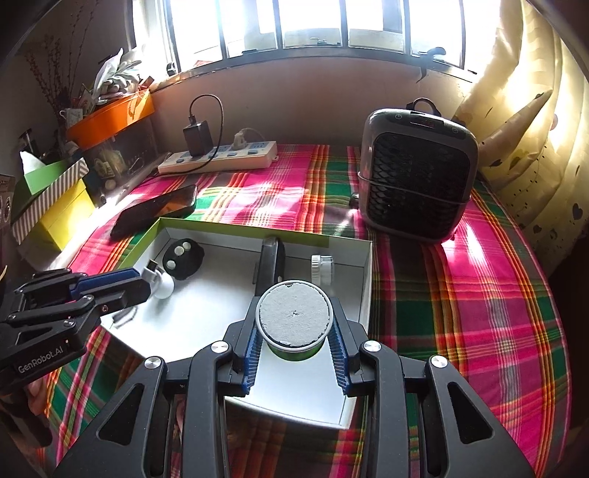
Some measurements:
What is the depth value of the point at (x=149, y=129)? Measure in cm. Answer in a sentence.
Seen from the camera, the point at (x=149, y=129) lies at a depth of 48 centimetres.
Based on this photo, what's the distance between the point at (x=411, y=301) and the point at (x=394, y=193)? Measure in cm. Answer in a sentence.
The straight-line distance between the point at (x=411, y=301) and the point at (x=394, y=193) is 10 centimetres.
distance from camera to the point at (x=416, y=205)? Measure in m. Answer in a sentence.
The distance from the camera to the point at (x=416, y=205) is 0.19 metres.
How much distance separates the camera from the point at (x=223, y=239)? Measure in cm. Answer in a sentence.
The point at (x=223, y=239) has a depth from the camera of 23 centimetres.
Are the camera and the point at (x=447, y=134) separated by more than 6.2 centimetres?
yes
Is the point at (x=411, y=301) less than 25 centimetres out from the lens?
yes
